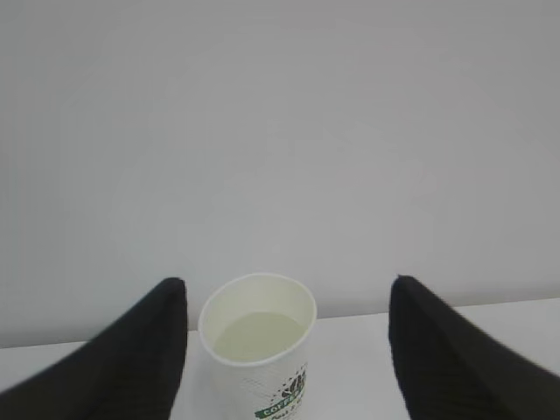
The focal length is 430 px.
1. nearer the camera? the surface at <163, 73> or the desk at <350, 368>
the surface at <163, 73>
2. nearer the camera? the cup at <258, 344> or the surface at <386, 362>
the cup at <258, 344>
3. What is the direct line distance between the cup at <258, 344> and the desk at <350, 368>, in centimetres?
12.6 centimetres
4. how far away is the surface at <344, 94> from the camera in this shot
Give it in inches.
14.2 inches
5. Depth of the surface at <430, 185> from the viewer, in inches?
16.4 inches
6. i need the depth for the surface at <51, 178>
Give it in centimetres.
38.3 centimetres
